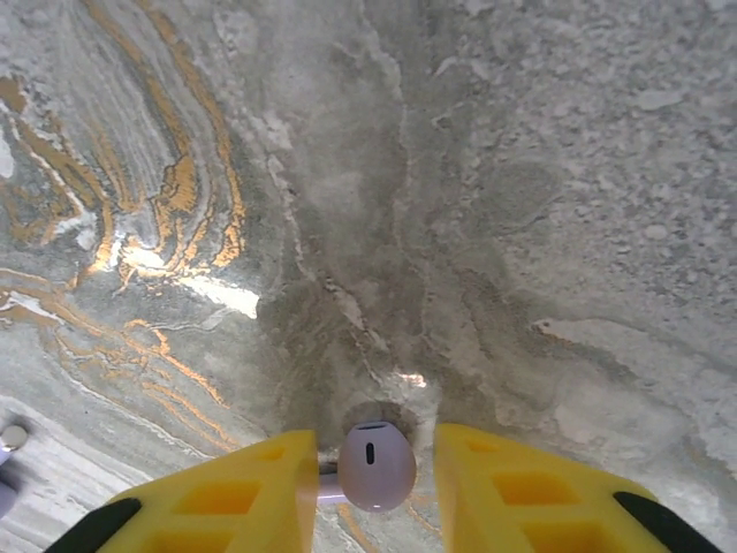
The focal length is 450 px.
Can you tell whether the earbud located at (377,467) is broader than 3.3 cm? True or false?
False

